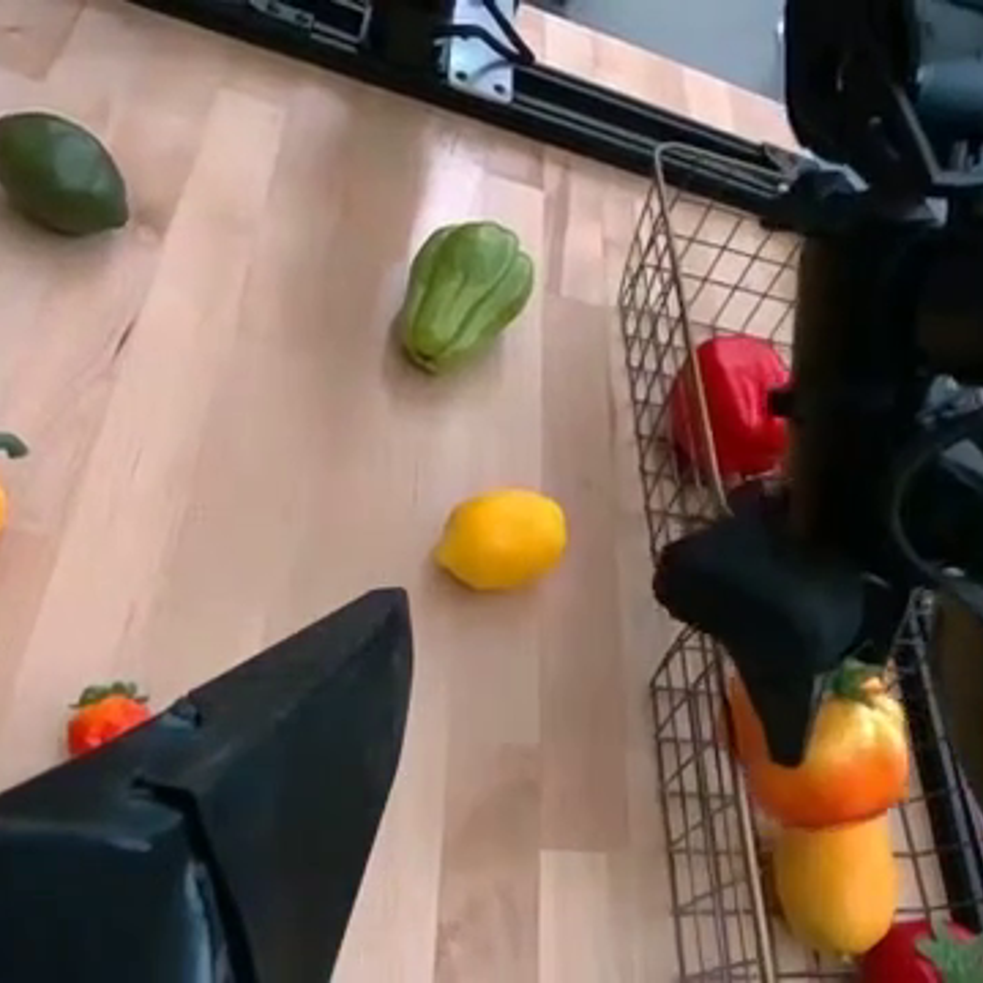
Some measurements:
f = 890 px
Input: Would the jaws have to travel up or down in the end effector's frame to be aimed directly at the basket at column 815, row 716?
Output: Down.
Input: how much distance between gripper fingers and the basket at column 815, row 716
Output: About 260mm.
